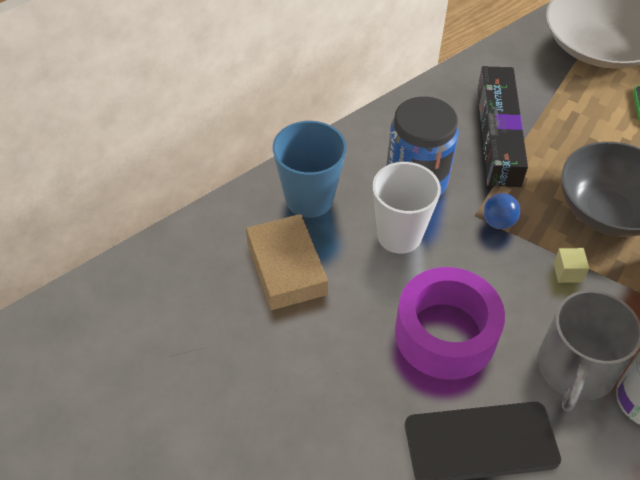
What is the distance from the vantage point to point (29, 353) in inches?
33.73

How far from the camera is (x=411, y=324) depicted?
0.828 m

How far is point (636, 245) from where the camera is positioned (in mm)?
952

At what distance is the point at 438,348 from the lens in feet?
2.662

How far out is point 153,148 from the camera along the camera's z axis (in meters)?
1.384

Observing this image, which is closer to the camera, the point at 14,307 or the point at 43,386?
the point at 43,386

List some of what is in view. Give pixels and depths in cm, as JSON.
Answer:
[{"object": "mug", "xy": [595, 338], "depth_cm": 87.1}]

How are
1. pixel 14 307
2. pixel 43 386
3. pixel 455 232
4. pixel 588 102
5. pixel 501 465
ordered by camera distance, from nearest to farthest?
pixel 501 465 < pixel 43 386 < pixel 14 307 < pixel 455 232 < pixel 588 102

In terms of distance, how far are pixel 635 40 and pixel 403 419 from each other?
702 mm

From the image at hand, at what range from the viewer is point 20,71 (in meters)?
1.112

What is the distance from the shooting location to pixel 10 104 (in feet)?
3.728

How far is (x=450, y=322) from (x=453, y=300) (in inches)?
0.97

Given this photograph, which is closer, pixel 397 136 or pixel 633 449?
pixel 633 449

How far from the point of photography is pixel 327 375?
33.27 inches

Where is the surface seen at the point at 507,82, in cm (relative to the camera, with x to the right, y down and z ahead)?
(24.9, -20.9, 106.4)

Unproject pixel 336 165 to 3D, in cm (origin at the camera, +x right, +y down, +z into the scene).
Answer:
(1.9, -8.4, 90.1)

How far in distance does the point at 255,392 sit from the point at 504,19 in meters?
1.905

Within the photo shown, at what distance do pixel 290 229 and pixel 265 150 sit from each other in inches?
27.36
